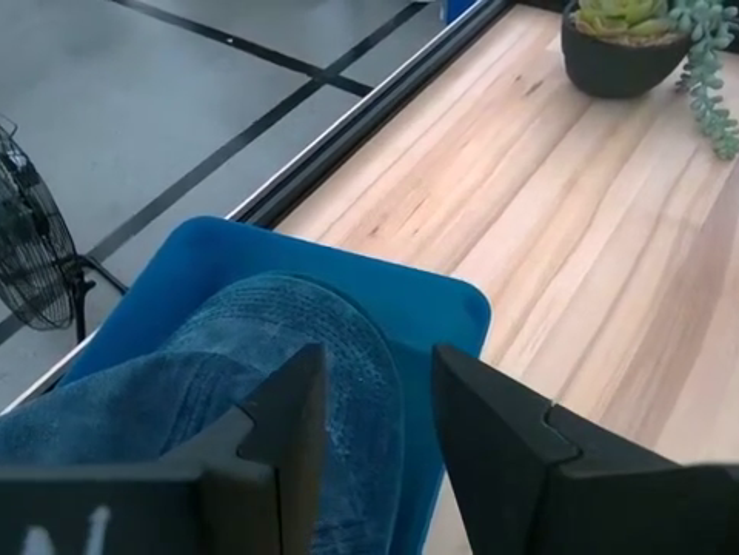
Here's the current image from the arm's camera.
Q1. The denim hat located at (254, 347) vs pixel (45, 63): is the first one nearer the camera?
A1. yes

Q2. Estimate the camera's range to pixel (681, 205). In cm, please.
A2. 36.1

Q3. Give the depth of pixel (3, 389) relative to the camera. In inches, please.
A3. 47.8

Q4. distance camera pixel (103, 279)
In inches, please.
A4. 56.7

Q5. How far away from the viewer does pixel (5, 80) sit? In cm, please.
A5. 215.8

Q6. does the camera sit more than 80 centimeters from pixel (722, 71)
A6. no

